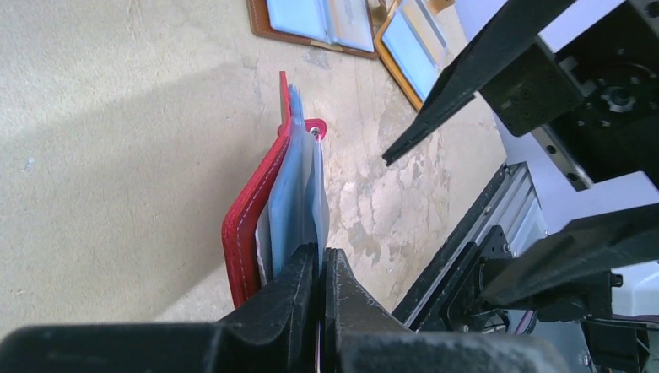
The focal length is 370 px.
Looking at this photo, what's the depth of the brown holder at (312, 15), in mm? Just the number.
327
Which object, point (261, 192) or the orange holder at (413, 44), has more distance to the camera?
orange holder at (413, 44)
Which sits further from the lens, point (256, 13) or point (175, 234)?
point (256, 13)
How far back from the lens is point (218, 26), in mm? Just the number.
271
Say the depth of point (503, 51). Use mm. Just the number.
158
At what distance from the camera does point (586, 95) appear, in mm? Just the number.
172
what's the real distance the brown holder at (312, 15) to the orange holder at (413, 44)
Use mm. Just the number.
165
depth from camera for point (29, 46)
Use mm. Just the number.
193
